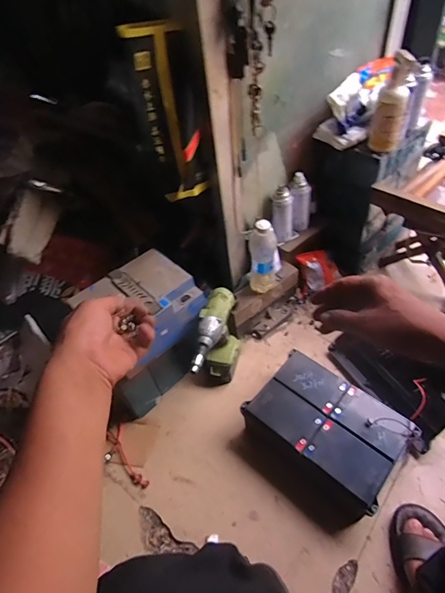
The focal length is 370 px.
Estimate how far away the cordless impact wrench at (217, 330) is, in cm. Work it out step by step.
Edge pixels: (226, 288), (211, 378)
Physical size across the line of sight: about 21.6 cm
Apparent size = sqrt((226 - 211)^2 + (378 - 288)^2) = 91 px
Depth = focal length * physical size / apparent size = 370 * 21.6 / 91 = 87.8 cm
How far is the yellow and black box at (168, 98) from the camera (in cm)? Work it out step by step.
Edge pixels: (146, 21), (200, 195)
Physical size across the line of sight: about 34.0 cm
Apparent size = sqrt((200 - 146)^2 + (195 - 21)^2) = 182 px
Depth = focal length * physical size / apparent size = 370 * 34.0 / 182 = 69.1 cm
